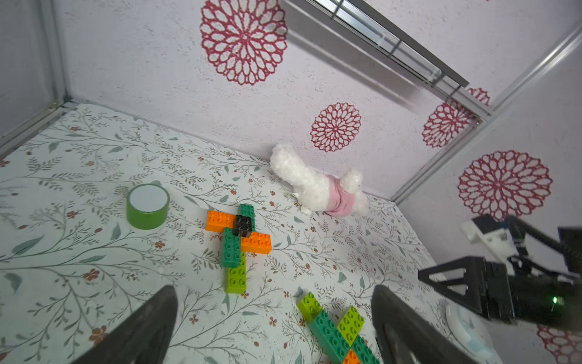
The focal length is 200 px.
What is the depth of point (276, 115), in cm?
61.1
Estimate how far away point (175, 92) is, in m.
0.535
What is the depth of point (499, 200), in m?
0.622
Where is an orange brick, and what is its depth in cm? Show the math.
Position in the image: (257, 243)
Endpoints: (240, 241), (271, 244)
Span in pixels = sqrt((271 - 240)^2 + (244 - 241)^2) = 31 px
Real span: about 5.9 cm
Distance = focal length * real span / span in pixels = 200 * 5.9 / 31 = 38.1 cm
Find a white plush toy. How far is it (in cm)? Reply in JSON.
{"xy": [326, 193], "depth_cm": 53.3}
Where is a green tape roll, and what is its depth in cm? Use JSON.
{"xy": [148, 197], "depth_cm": 33.3}
